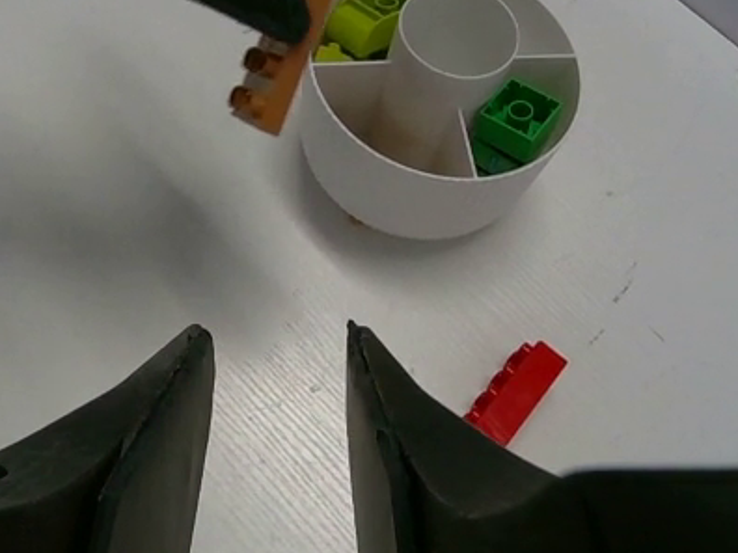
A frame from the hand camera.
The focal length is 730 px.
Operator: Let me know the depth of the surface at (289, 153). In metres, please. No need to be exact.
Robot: Around 0.46 metres
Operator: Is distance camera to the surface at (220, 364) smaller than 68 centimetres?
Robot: Yes
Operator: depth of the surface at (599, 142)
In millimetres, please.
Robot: Around 503 millimetres
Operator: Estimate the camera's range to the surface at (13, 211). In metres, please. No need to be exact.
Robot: Around 0.41 metres
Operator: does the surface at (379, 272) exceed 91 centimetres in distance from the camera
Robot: No
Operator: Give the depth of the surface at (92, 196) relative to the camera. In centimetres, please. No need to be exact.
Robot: Around 43 centimetres
